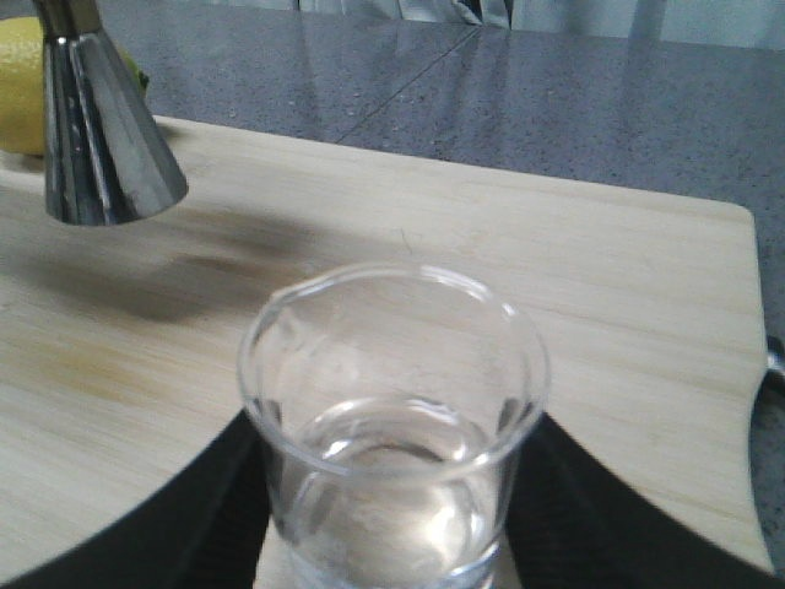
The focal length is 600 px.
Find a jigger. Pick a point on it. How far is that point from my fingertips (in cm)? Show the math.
Where the fingertips would meet: at (401, 444), depth: about 11.7 cm
Jigger: at (113, 171), depth: about 17.8 cm
Ahead = object depth - fingertip depth = 17.8 - 11.7 = 6.1 cm
Right of the fingertips: about -8.4 cm
Down from the fingertips: about -6.4 cm
Straight-line distance = sqrt(ahead^2 + right^2 + down^2) = sqrt(6.1^2 + (-8.4)^2 + (-6.4)^2) = 12.2 cm
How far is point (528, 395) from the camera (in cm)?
16.3
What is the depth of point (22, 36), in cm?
26.7
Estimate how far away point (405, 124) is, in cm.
37.7
